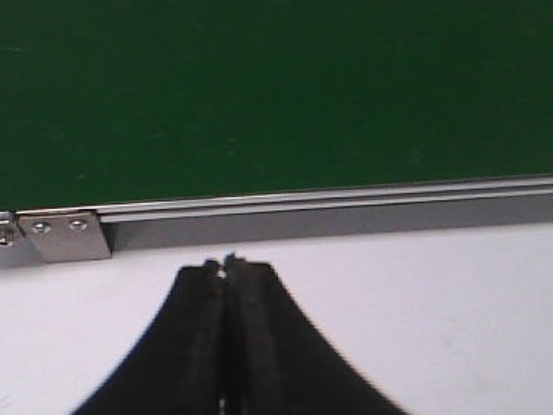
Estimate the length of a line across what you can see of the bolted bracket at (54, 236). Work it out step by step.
Real size ≈ 3.5 cm
Opposite edges: (25, 236), (103, 236)
Size in the image = 103 - 25 = 78 px
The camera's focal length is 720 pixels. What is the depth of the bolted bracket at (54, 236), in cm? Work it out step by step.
Distance from the camera = focal length × real size / size in the image = 720 × 3.5 / 78 = 32.3 cm
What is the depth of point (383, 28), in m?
0.349
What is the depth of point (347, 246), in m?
0.375
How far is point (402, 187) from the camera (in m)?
0.315
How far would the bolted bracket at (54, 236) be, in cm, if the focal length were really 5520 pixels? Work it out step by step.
Distance from the camera = focal length × real size / size in the image = 5520 × 3.5 / 78 = 247.7 cm
